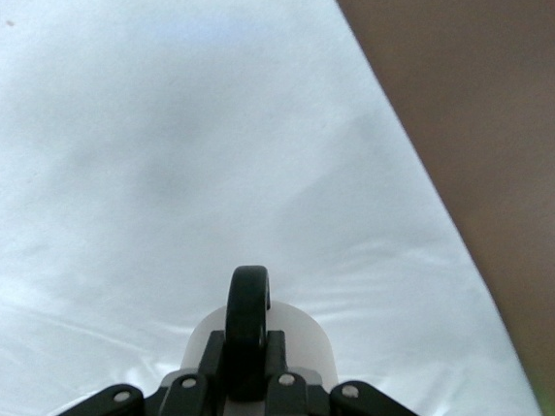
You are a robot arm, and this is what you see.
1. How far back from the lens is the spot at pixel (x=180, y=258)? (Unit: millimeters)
302
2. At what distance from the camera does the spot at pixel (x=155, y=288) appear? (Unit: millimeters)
321
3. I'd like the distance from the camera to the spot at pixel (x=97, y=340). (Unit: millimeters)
360
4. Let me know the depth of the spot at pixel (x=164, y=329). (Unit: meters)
0.351
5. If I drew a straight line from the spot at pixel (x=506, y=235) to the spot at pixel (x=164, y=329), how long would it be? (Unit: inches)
12.0
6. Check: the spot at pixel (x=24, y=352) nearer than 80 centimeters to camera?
Yes
